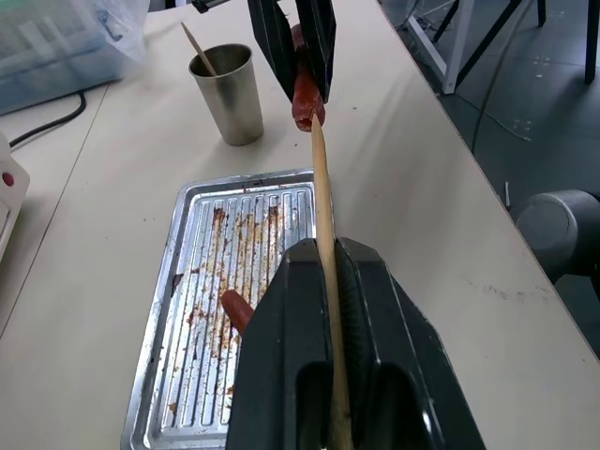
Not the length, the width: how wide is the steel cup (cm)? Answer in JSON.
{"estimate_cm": 5}
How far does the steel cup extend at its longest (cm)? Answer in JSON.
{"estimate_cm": 10}
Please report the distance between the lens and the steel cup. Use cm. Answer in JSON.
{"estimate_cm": 34}
